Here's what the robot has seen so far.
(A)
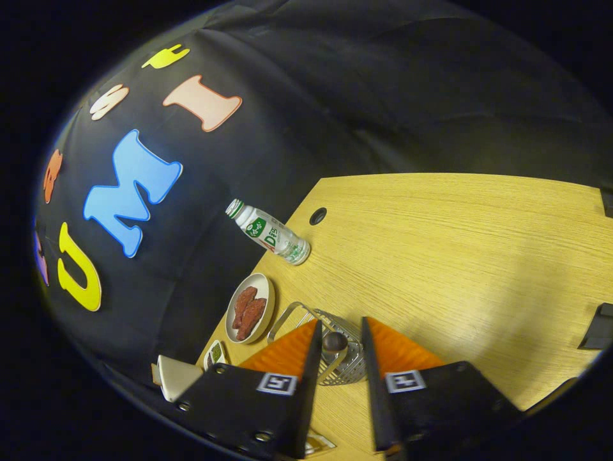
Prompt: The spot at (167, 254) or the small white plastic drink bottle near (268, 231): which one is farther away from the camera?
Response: The spot at (167, 254).

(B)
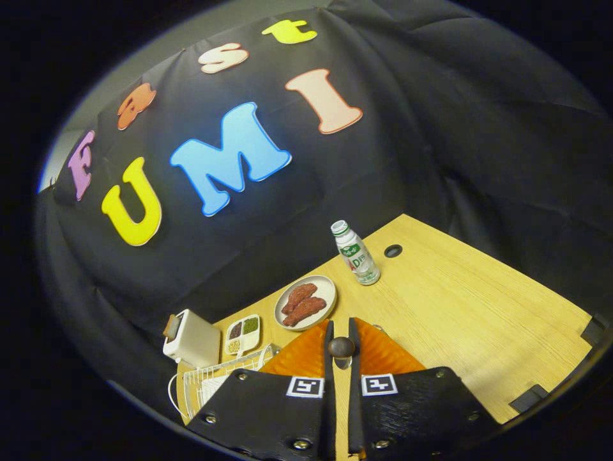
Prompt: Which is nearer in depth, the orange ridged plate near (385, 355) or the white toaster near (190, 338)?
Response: The orange ridged plate.

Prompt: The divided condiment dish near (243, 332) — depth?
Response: 552 mm.

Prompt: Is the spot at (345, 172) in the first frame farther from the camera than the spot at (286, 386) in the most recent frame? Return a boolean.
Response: True

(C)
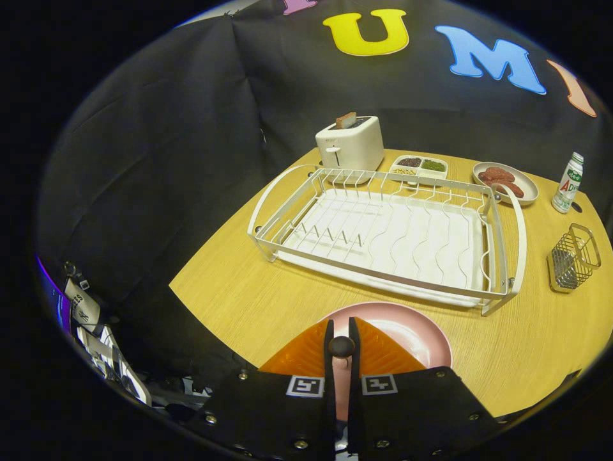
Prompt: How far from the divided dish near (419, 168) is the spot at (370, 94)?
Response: 365 mm.

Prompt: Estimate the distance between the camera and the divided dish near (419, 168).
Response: 489 mm.

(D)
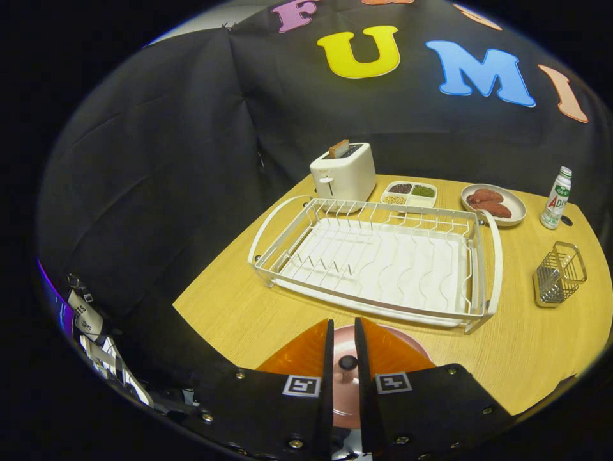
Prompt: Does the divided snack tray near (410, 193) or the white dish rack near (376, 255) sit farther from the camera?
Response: The divided snack tray.

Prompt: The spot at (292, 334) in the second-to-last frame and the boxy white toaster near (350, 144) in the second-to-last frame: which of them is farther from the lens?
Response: The boxy white toaster near (350, 144) in the second-to-last frame.

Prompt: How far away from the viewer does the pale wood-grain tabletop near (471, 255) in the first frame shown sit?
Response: 170 mm.

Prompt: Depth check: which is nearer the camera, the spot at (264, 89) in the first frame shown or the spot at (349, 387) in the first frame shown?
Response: The spot at (349, 387) in the first frame shown.

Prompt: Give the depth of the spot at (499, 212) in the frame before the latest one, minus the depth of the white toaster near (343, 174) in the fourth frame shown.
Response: -179 mm.

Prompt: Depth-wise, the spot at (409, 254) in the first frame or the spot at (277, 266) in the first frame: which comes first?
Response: The spot at (409, 254) in the first frame.

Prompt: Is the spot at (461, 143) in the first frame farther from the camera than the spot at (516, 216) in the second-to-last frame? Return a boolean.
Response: True

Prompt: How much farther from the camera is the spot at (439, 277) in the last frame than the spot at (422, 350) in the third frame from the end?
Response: 50 mm.

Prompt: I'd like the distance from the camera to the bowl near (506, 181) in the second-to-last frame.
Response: 341 mm.

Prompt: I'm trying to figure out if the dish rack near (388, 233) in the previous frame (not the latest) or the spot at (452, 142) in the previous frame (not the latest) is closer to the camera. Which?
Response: The dish rack near (388, 233) in the previous frame (not the latest).

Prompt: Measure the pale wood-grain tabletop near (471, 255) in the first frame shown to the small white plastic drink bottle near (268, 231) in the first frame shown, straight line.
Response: 319 mm.

